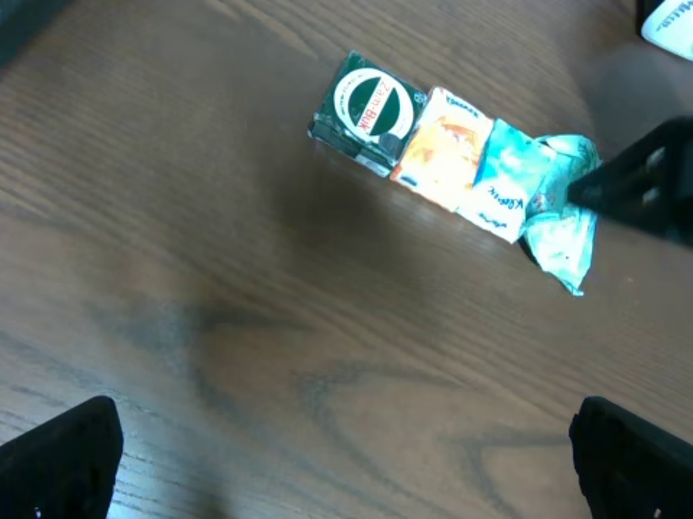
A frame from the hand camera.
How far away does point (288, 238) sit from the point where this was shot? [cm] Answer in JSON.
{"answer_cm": 29.3}
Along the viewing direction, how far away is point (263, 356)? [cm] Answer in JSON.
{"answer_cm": 27.1}
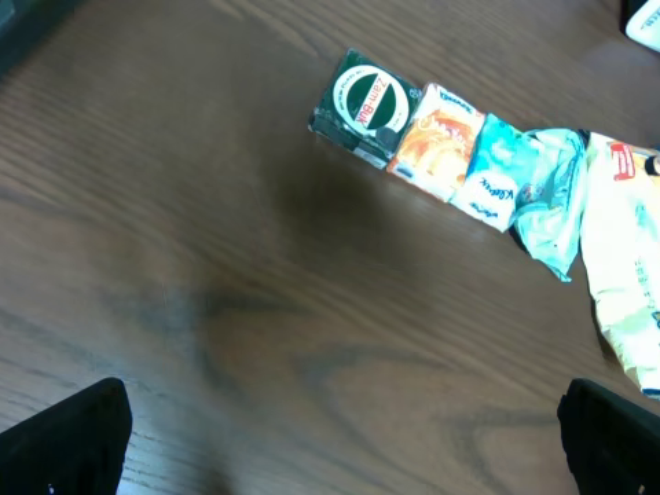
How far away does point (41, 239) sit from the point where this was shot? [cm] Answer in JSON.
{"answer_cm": 25.4}
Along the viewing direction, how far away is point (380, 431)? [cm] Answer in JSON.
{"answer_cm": 27.8}
